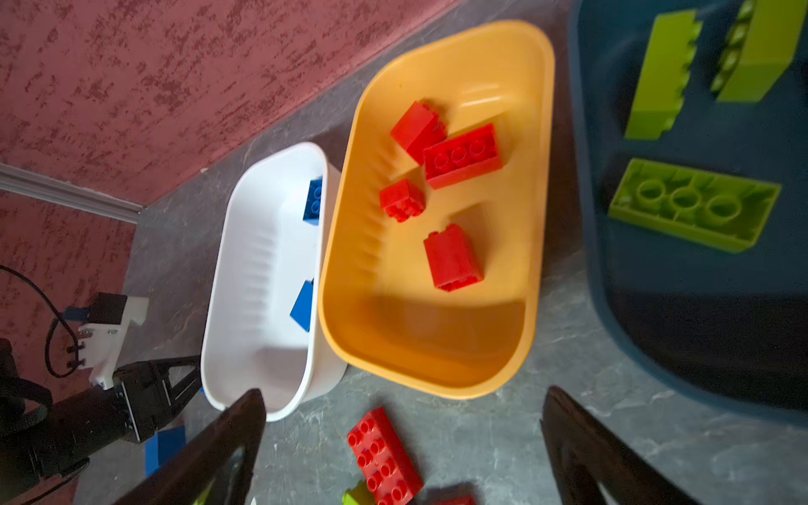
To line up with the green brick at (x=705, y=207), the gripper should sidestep right.
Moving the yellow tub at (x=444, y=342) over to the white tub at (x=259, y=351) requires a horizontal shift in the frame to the left.
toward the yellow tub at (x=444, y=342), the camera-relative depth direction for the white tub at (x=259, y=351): closer
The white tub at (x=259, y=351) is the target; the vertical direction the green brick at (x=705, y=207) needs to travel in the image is down.
